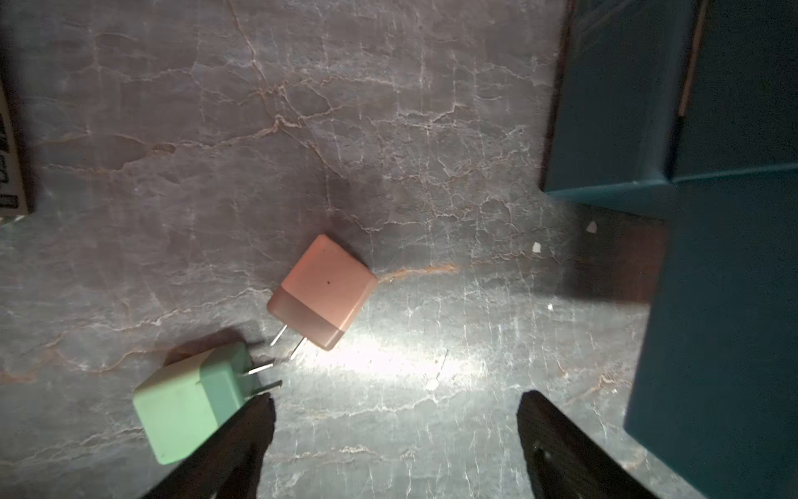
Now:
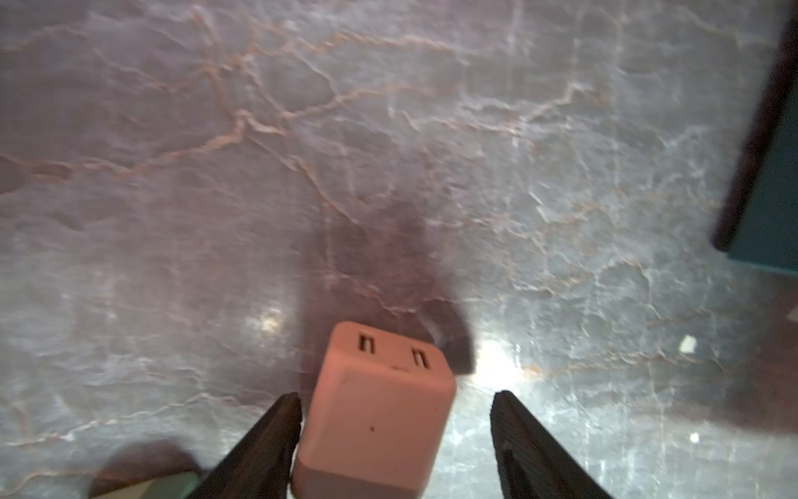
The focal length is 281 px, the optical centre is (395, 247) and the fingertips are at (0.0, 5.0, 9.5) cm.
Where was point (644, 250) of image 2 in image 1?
[504, 192]
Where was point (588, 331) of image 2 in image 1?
[480, 240]
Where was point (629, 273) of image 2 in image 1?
[498, 205]
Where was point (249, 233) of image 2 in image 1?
[280, 184]
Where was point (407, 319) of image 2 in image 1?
[375, 235]
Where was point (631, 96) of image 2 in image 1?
[485, 109]
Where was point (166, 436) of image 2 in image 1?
[224, 319]
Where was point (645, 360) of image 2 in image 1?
[514, 258]
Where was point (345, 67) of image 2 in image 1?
[335, 92]
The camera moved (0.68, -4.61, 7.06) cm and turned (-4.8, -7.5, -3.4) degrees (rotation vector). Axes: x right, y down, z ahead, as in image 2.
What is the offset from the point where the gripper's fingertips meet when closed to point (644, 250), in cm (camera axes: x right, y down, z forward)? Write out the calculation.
Match in image 1: (504, 192)
Lens distortion: small
With the camera's turn undone = (504, 192) rotated by (4.8, 7.5, 3.4) degrees = (556, 171)
Disparity in x = 556 − 644 = -88 px
Pixels from centre = 556 − 395 = 161 px
Depth = (focal length × move right − pixels from centre × move ahead) ÷ disparity = (281 × 0.68 − 161 × 7.06) ÷ (-88) = (191.08 − 1136.66) ÷ (-88) = -945.58 ÷ (-88) = 10.7 cm
Right of the camera = (x − centre x) × depth ÷ focal length = (644 − 395) × 10.7 ÷ 281 = 9.5 cm
Down from the camera = (y − centre y) × depth ÷ focal length = (250 − 247) × 10.7 ÷ 281 = 0.1 cm
Offset = (right, down, depth) − fingertips = (9.5, 0.1, 10.7) − (0.0, 5.0, 9.5) = (9.5, -4.9, 1.2) cm
Would closing now pinch that exact spot? no
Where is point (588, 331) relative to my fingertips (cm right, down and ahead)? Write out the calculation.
Match in image 1: (480, 240)
Lens distortion: small
With the camera's turn undone = (480, 240) rotated by (4.8, 7.5, 3.4) degrees = (524, 222)
Disparity in y = 222 − 331 = -109 px
Pixels from centre = 222 − 247 = -25 px
Depth = (focal length × move down − pixels from centre × move ahead) ÷ disparity = (281 × (-4.61) − (-25) × 7.06) ÷ (-109) = (-1295.41 − (-176.5)) ÷ (-109) = -1118.91 ÷ (-109) = 10.3 cm
Right of the camera ≈ 7.1 cm
Down from the camera ≈ 2.9 cm
Offset = (right, down, depth) − fingertips = (7.1, 2.9, 10.3) − (0.0, 5.0, 9.5) = (7.1, -2.1, 0.8) cm
Would closing now pinch that exact spot? no
